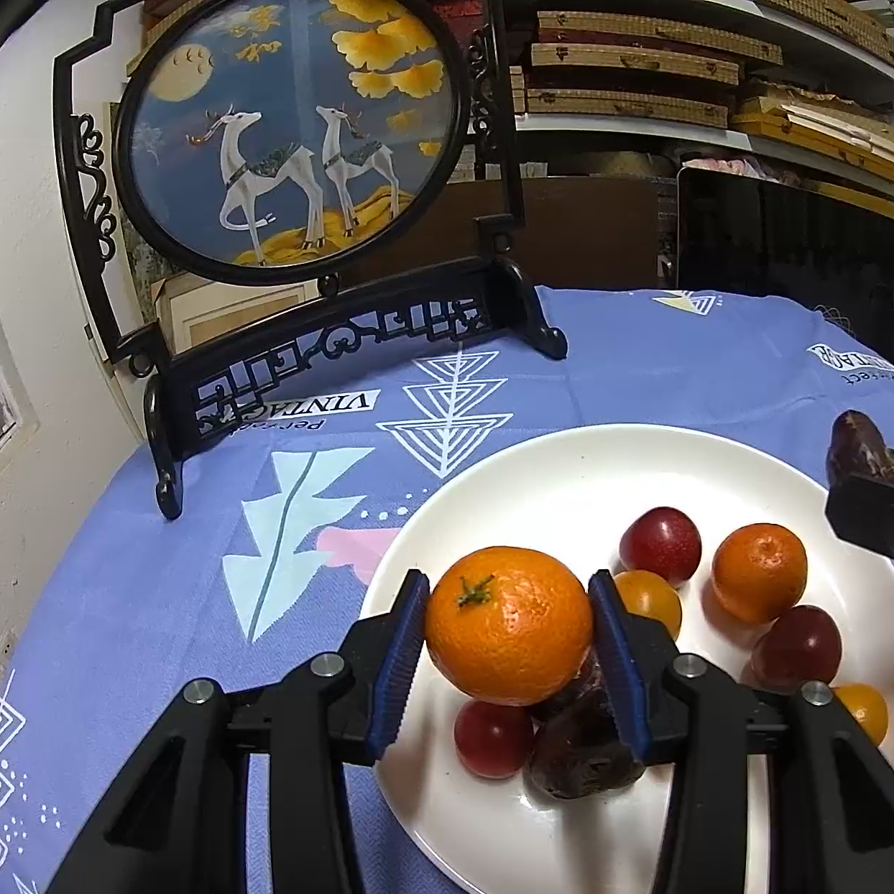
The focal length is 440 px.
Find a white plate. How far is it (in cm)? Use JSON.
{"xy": [578, 504], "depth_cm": 24.2}
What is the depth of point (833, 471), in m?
0.101
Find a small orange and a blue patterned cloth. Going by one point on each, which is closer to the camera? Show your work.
Small orange: pixel (507, 614), depth ≈ 9.9 cm
Blue patterned cloth: pixel (255, 582), depth ≈ 22.3 cm
Depths: 9.9 < 22.3
Answer: small orange
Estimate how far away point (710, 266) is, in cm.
94.3
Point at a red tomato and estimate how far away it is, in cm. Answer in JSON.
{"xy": [491, 734], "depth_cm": 12.9}
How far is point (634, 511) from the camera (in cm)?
23.8
